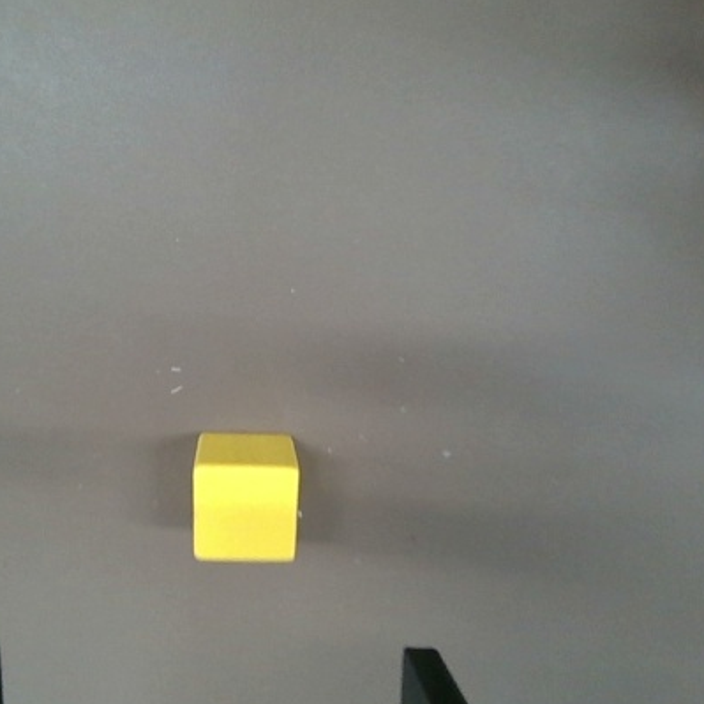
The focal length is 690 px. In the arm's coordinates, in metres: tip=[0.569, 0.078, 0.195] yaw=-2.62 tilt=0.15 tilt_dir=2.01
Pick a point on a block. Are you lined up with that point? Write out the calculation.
Block: pixel (246, 498)
Going straight down, the gripper lands at: (233, 424)
Offset right in the picture: about 0.007 m
Offset up in the picture: about -0.022 m
Picture right, in the arm's axes = (cos(yaw), sin(yaw)) = (cos(-2.62), sin(-2.62)) = (-0.867, -0.498)
Picture up, in the arm's axes = (-sin(yaw), cos(yaw)) = (0.498, -0.867)
Move = offset right * picture right + offset up * picture up = 0.007 * (-0.867, -0.498) + (-0.022) * (0.498, -0.867) = (-0.017, 0.016) m
New position = tip + move = (0.569, 0.078) + (-0.017, 0.016) = (0.552, 0.094) m
Length of the move = sqrt((-0.017)^2 + 0.016^2) = 0.023 m
Lined up (within 0.02 m)? 0.023 >= 0.02, so no
